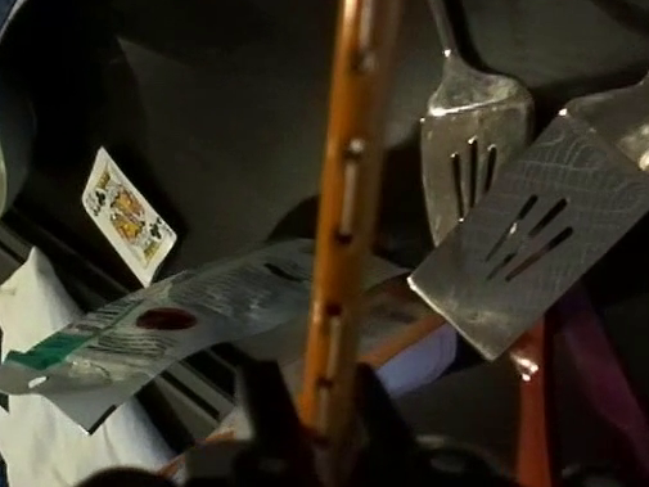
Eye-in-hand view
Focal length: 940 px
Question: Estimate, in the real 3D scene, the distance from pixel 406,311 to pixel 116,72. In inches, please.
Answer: 12 inches

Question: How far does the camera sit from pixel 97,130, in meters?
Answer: 0.69 meters

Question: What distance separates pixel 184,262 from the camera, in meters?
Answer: 0.67 meters

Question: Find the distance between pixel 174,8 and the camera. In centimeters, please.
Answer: 58 centimeters

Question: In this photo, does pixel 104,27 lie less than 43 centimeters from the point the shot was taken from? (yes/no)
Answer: no

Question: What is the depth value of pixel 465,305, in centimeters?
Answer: 44 centimeters

